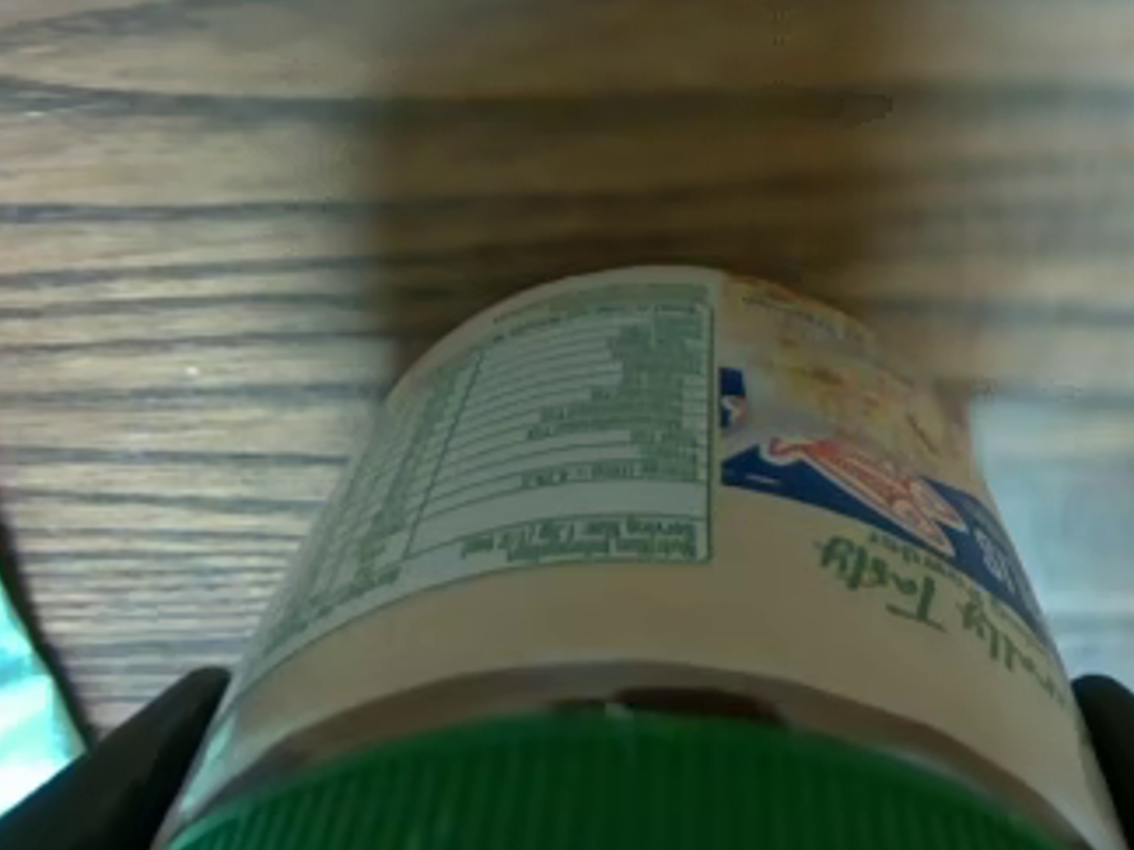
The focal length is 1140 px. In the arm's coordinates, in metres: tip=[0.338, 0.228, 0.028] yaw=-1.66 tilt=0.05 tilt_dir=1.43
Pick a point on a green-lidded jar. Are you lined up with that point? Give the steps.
Green-lidded jar: at (645, 711)
Going straight down, the gripper lands at: (694, 501)
Gap right in the picture ≈ 0.001 m
Gap up in the picture ≈ 0.027 m, ignoring height (the point only appears below the landing spot because of the viewpoint)
Picture right, in the arm's axes = (cos(yaw), sin(yaw)) = (cos(-1.66), sin(-1.66)) = (-0.089, -0.996)
Picture up, in the arm's axes = (-sin(yaw), cos(yaw)) = (0.996, -0.089)
Move = gap right × picture right + gap up × picture up = 0.001 × (-0.089, -0.996) + 0.027 × (0.996, -0.089) = (0.027, -0.003) m
New position = tip + move = (0.338, 0.228) + (0.027, -0.003) = (0.365, 0.225) m
Distance to move = √(0.027² + (-0.003)²) = 0.027 m
Lined up (within 0.02 m)? 0.027 ≥ 0.02, so no
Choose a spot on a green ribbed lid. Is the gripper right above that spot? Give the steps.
Green ribbed lid: at (561, 830)
Going straight down, the gripper lands at: (694, 501)
Gap right in the picture ≈ -0.003 m
Gap up in the picture ≈ 0.026 m, ignoring height (the point only appears below the landing spot because of the viewpoint)
Picture right, in the arm's axes = (cos(yaw), sin(yaw)) = (cos(-1.66), sin(-1.66)) = (-0.089, -0.996)
Picture up, in the arm's axes = (-sin(yaw), cos(yaw)) = (0.996, -0.089)
Move = gap right × picture right + gap up × picture up = -0.003 × (-0.089, -0.996) + 0.026 × (0.996, -0.089) = (0.026, 0.001) m
New position = tip + move = (0.338, 0.228) + (0.026, 0.001) = (0.364, 0.229) m
Distance to move = √(0.026² + 0.001²) = 0.026 m
Lined up (within 0.02 m)? 0.026 ≥ 0.02, so no
